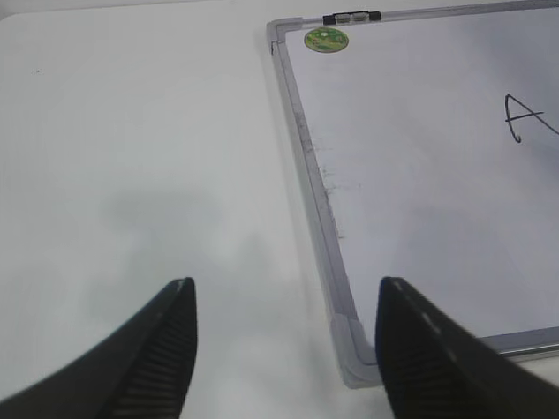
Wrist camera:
- the point at (27, 48) z-depth: 54.4 cm
- the board at pixel (419, 174) z-depth: 40.1 cm
- the point at (291, 263) z-depth: 35.7 cm
- the point at (52, 48) z-depth: 54.3 cm
- the point at (338, 285) z-depth: 33.6 cm
- the point at (16, 234) z-depth: 37.6 cm
